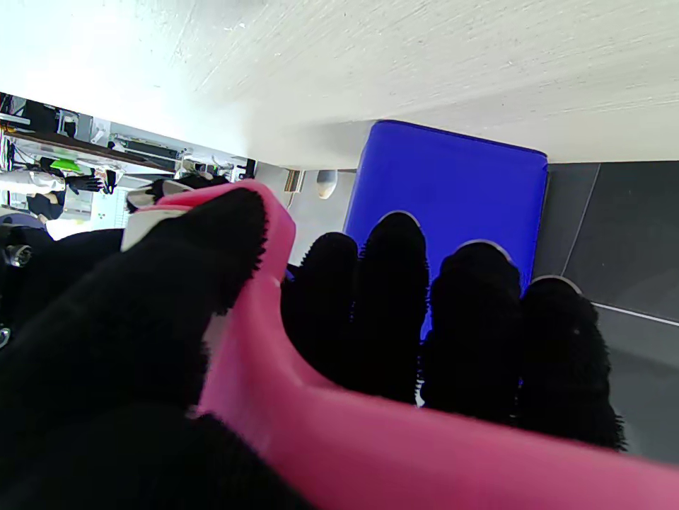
is the surface at (x=569, y=142) more distant from the lens than the surface at (x=482, y=67)
Reply YES or NO.
YES
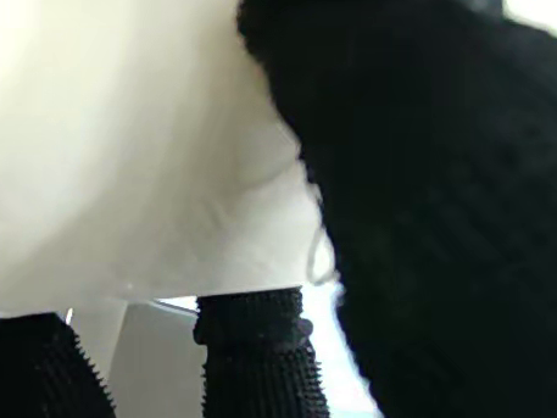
is the surface at (x=143, y=346) more distant from the lens than the surface at (x=21, y=84)
Reply YES or NO.
YES
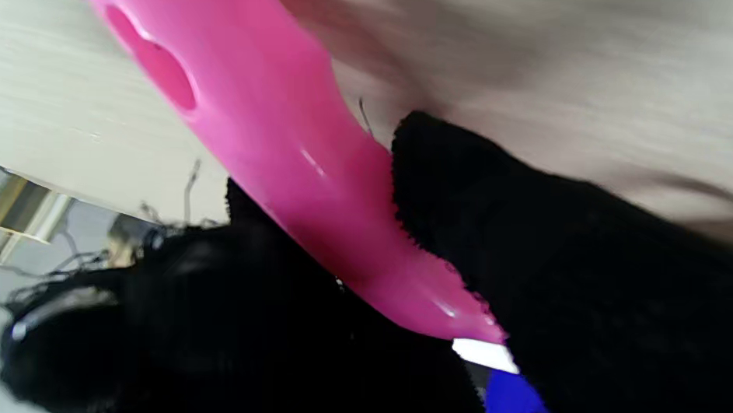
is the surface at (x=667, y=41) more distant from the lens than the surface at (x=361, y=98)
Reply YES or NO.
NO
